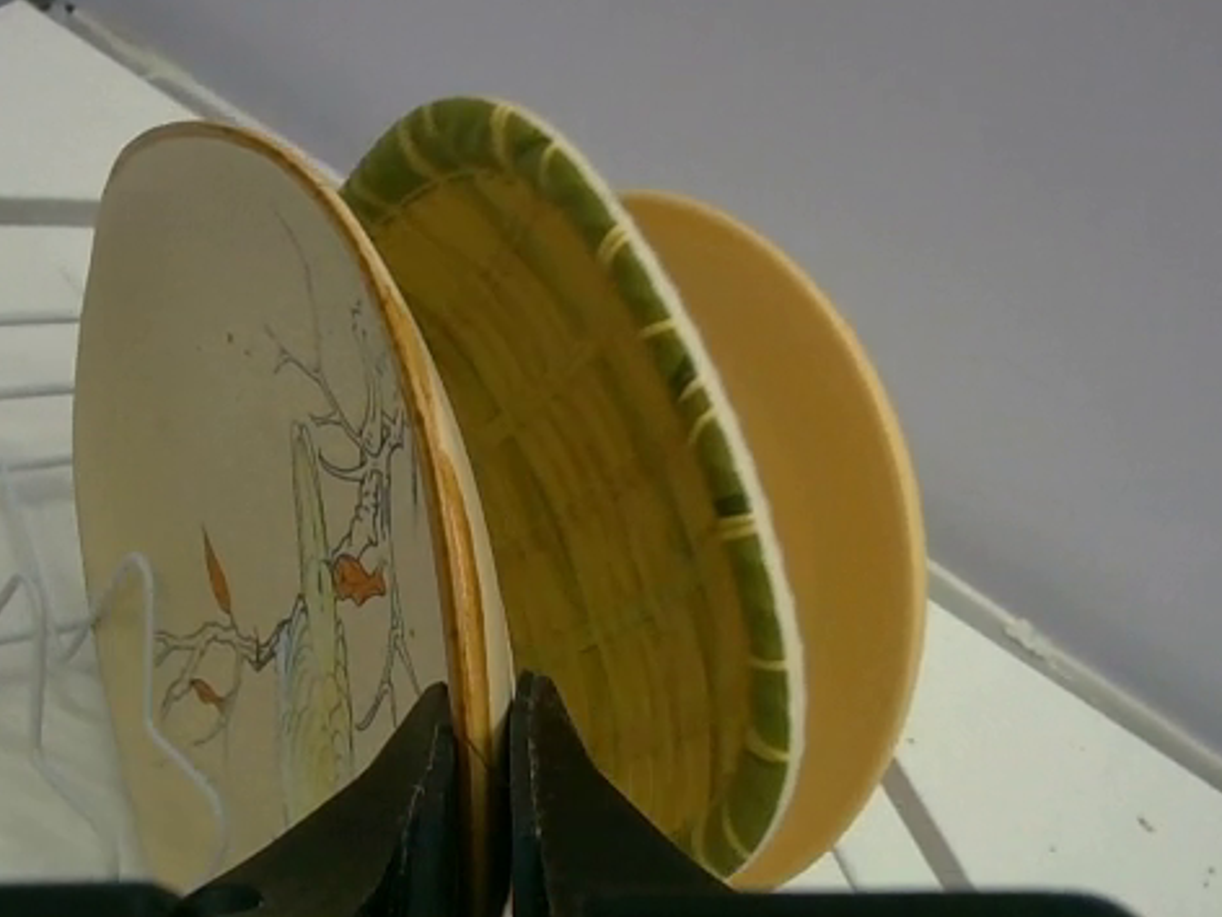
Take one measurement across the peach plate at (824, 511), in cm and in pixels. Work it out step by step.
Actual size ≈ 13.5 cm
Edges: (752, 232), (849, 825)
Size in the image = √((849 - 752)² + (825 - 232)²) = 601 px
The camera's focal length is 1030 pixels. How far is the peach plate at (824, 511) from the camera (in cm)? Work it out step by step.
Depth = focal length × actual size / size in the image = 1030 × 13.5 / 601 = 23.1 cm
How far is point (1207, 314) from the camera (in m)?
0.417
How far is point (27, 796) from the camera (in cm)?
29.3
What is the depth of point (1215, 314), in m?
0.416
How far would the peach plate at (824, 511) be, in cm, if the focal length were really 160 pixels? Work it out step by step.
Depth = focal length × actual size / size in the image = 160 × 13.5 / 601 = 3.6 cm
